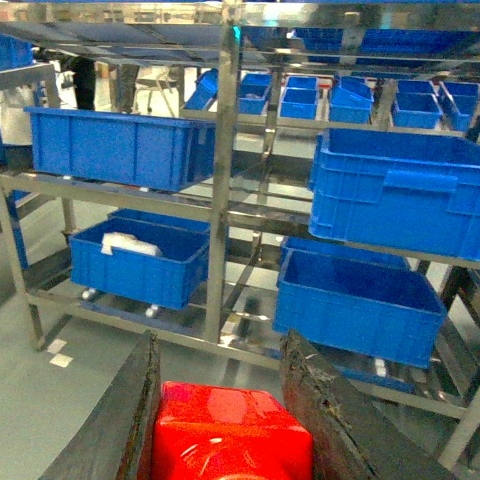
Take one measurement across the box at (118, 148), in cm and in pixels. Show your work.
Actual size ~ 17.0 cm
Edges: (116, 181), (121, 114)
Size in pixels = sqrt((121 - 116)**2 + (181 - 114)**2) = 67 px
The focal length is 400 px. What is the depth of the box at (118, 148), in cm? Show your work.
Distance from the camera = focal length * actual size / size in pixels = 400 * 17.0 / 67 = 101.5 cm
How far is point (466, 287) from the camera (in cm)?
146.7
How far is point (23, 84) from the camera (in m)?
1.489
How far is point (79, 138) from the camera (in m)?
1.051
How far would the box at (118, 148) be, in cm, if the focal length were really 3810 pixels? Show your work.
Distance from the camera = focal length * actual size / size in pixels = 3810 * 17.0 / 67 = 966.7 cm
